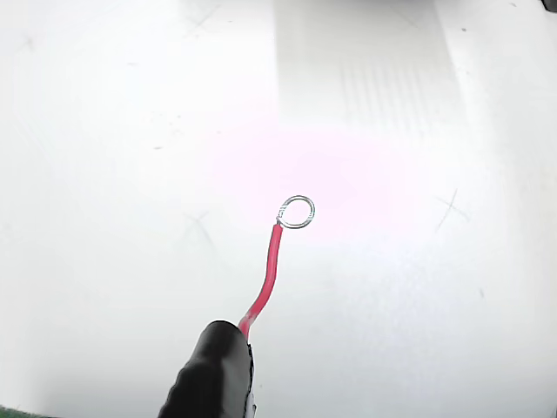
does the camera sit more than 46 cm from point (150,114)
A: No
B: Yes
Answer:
A
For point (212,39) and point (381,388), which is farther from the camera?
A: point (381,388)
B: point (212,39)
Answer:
B
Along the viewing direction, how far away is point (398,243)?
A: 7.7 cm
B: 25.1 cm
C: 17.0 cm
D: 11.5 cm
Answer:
B
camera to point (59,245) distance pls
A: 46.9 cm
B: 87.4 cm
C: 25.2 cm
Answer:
C
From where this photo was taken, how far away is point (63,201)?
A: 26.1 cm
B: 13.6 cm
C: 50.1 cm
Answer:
A
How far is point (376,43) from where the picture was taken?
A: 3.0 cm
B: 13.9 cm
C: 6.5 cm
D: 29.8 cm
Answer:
D
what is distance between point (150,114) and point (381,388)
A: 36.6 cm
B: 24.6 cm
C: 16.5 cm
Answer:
C
